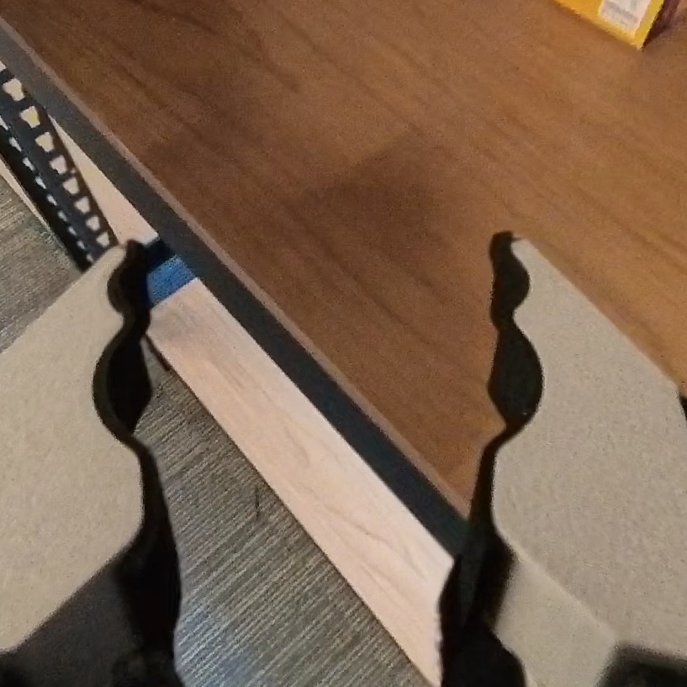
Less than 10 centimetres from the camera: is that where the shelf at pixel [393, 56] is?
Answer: Nope
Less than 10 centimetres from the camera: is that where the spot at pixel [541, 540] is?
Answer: Yep
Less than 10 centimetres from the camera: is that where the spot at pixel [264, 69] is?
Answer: Nope
